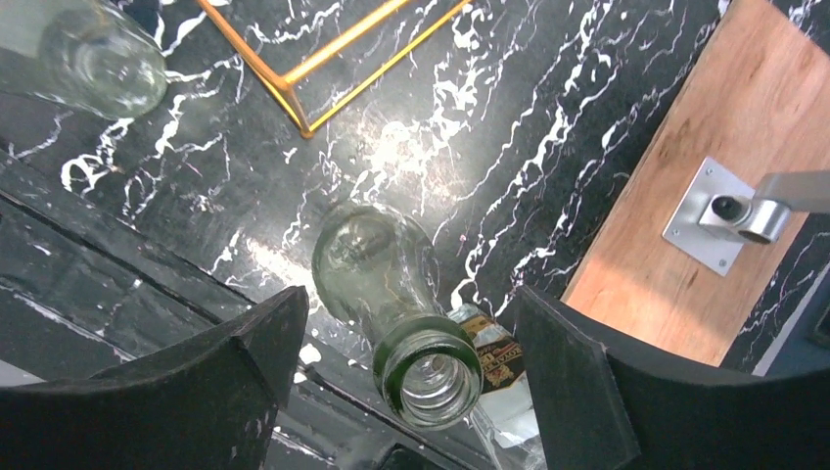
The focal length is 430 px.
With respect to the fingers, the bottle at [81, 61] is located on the left.
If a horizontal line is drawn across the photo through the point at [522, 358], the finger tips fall above it.
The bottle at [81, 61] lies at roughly 302 millimetres from the camera.
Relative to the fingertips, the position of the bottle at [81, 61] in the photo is higher.
